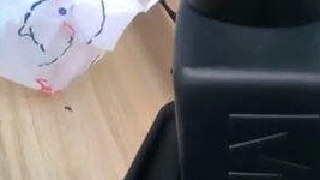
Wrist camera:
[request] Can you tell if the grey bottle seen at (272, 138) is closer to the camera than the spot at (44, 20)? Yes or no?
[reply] Yes
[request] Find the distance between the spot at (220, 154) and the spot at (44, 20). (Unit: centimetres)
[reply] Roughly 19.6 centimetres in a straight line.
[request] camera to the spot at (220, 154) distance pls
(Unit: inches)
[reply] It's 2.7 inches away.
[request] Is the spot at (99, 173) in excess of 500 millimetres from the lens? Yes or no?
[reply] No
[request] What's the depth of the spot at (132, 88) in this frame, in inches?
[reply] 15.6 inches from the camera.
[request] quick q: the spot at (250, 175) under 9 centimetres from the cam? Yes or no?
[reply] Yes
